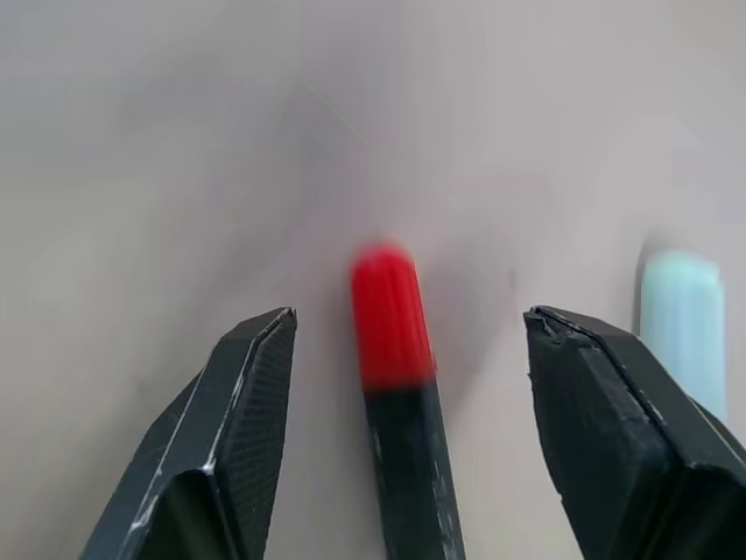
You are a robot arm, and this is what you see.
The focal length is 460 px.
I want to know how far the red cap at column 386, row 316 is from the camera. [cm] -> 11.3 cm
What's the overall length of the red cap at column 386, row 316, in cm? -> 3.8 cm
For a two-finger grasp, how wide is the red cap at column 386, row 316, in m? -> 0.018 m
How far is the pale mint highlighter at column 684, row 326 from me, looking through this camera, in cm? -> 15.6 cm
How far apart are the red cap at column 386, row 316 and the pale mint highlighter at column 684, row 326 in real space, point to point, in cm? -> 11.2 cm
